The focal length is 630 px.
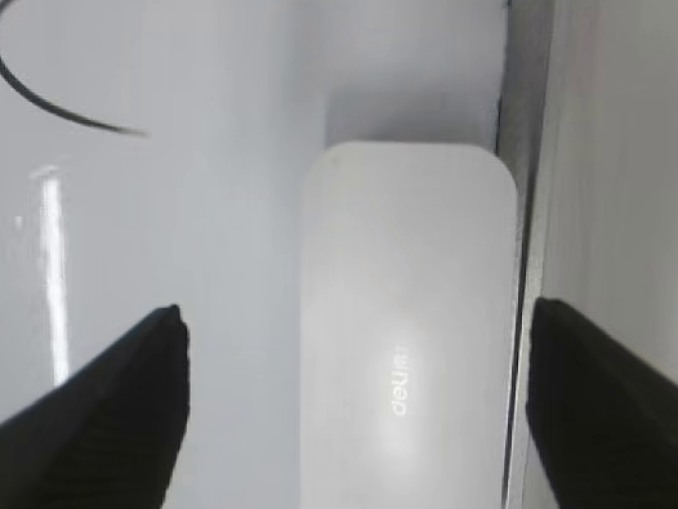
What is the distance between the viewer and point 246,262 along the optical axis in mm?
231

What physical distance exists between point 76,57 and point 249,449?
0.157m

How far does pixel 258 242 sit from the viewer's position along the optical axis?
9.01 inches

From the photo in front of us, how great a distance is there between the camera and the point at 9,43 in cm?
22.7

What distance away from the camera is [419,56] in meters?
0.204

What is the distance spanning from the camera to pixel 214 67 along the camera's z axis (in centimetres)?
21.7

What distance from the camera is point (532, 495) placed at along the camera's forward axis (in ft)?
0.782

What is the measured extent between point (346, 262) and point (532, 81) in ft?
0.279

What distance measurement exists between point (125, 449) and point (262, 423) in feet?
0.508

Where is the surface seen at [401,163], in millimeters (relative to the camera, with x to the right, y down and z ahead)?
(20, -29, 195)

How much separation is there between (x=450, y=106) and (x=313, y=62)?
0.048m

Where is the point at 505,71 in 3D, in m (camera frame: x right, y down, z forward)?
(0.054, -0.060, 0.201)

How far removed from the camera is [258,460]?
248 millimetres

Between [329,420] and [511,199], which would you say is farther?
[329,420]

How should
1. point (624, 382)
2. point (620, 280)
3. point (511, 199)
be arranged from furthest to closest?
1. point (620, 280)
2. point (511, 199)
3. point (624, 382)

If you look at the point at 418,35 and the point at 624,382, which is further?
the point at 418,35

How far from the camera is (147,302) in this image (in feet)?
0.793

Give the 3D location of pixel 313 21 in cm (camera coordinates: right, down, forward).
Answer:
(-0.8, -7.8, 20.7)

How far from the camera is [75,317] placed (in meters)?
0.248

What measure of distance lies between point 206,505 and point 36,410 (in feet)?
0.617

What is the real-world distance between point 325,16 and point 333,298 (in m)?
0.094

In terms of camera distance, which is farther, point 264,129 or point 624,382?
point 264,129

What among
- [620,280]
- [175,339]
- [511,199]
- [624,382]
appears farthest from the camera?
[620,280]
